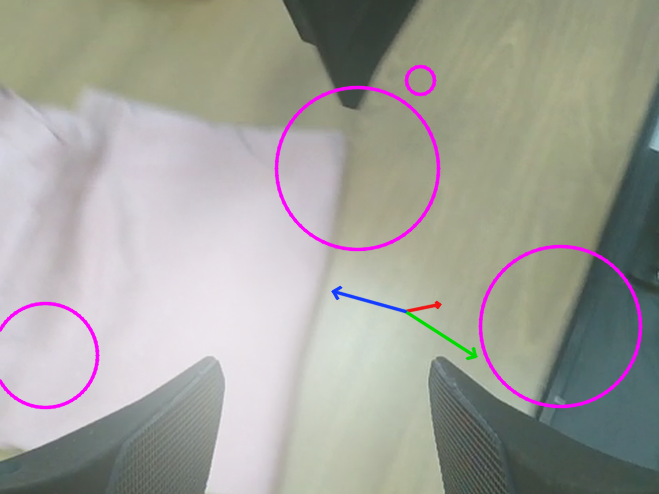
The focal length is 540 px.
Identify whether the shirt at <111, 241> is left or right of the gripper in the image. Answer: left
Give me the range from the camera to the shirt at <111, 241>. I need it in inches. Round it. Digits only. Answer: 15
